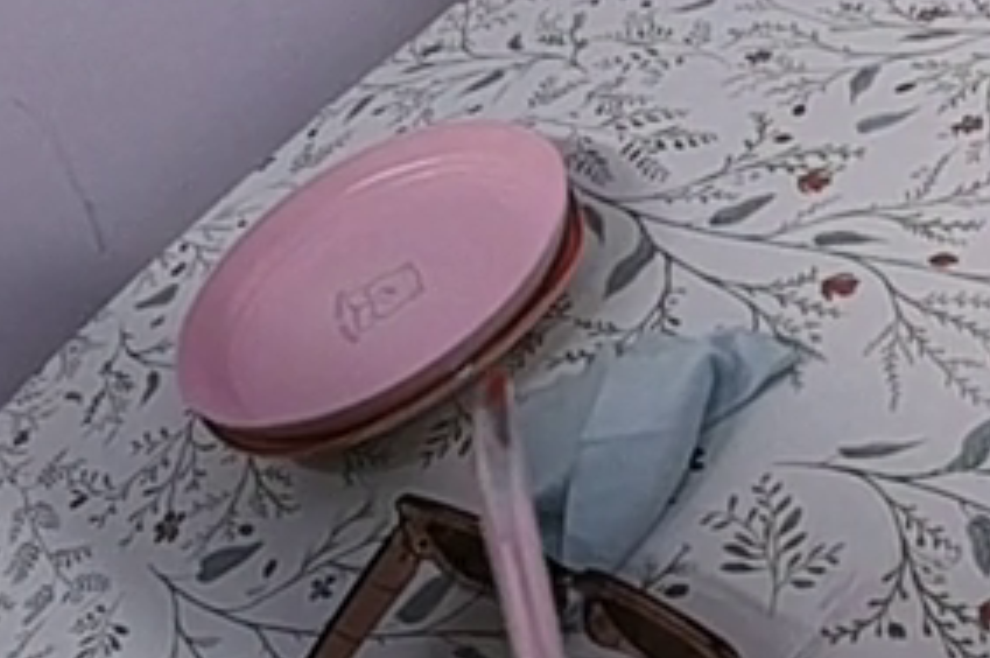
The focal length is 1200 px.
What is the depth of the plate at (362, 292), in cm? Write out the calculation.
True size ≈ 19.6 cm
Opposite edges: (193, 411), (557, 150)
Size in pixels = √((557 - 193)² + (411 - 150)²) = 448 px
Distance from the camera = focal length × true size / size in pixels = 1200 × 19.6 / 448 = 52.5 cm
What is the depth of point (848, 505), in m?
0.38
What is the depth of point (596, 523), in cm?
39.8
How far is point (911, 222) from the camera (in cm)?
45.9
